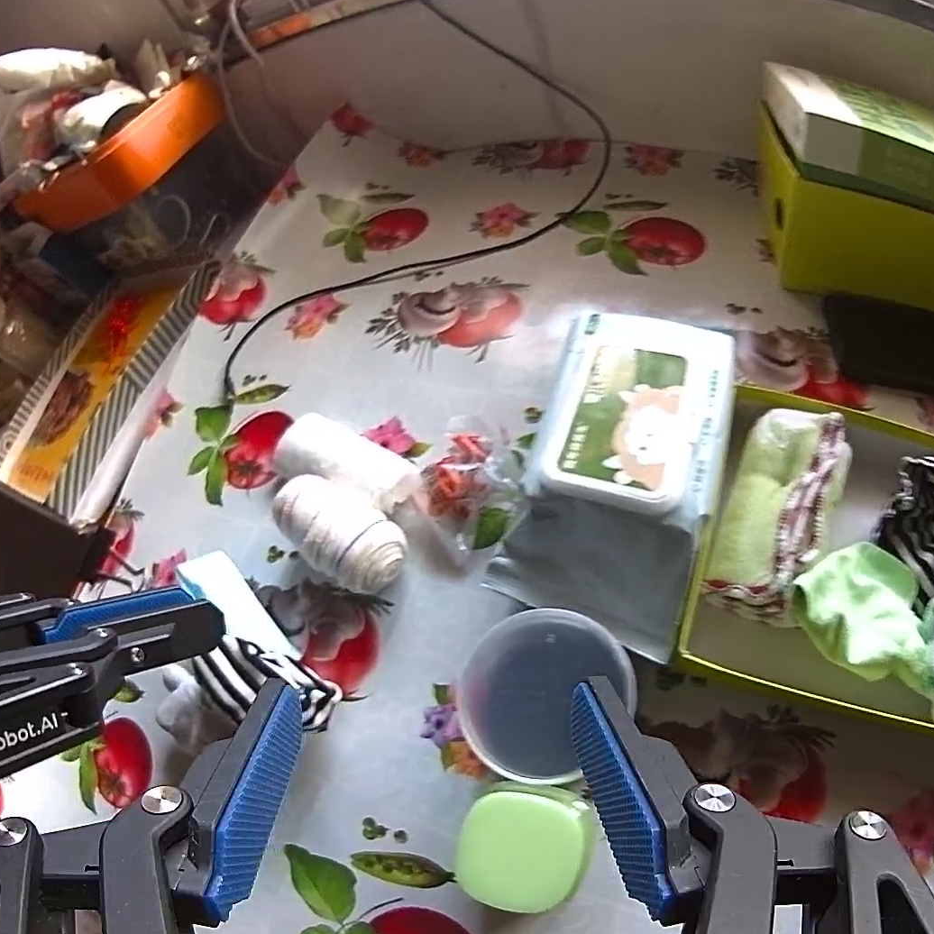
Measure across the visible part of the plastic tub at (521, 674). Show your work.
Physical size ≈ 7.0 cm
Edges: (485, 763), (599, 625)
Size in pixels = √((599 - 485)² + (763 - 625)²) = 179 px
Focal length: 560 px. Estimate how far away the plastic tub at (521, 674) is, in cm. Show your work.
Depth = focal length × physical size / size in pixels = 560 × 7.0 / 179 = 21.9 cm
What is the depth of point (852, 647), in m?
0.190
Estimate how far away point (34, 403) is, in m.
0.567
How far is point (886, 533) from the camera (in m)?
0.211
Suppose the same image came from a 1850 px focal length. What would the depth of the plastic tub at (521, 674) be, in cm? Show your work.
Depth = focal length × physical size / size in pixels = 1850 × 7.0 / 179 = 72.3 cm
